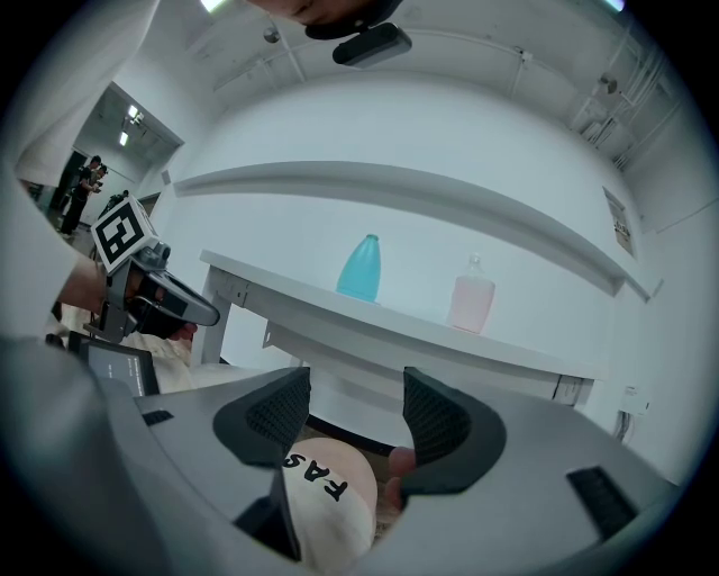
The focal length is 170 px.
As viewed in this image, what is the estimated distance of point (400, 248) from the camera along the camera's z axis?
0.852 metres

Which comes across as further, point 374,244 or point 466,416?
point 374,244

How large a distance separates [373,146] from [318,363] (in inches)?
43.24

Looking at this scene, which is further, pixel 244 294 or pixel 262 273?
pixel 244 294

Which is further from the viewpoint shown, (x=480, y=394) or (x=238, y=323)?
(x=238, y=323)

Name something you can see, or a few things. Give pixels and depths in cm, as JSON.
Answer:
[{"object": "teal vessel", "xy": [361, 269], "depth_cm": 31.6}, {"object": "pink bottle", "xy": [472, 295], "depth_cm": 27.4}]

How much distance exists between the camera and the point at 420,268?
0.815 m

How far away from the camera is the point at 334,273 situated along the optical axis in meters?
0.900

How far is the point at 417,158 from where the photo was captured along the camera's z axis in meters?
0.756

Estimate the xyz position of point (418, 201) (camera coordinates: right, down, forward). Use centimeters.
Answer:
(34.8, -48.2, 87.9)

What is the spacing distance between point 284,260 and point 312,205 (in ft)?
1.294

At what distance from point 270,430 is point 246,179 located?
180.4 cm

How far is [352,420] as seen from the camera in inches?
29.71

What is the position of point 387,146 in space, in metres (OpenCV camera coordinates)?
(0.168, -0.796, 0.801)

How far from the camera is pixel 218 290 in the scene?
27.7 cm

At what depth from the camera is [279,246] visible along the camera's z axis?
3.282 feet

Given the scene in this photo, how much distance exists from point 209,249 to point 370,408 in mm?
1659

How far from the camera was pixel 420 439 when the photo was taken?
2.55 inches
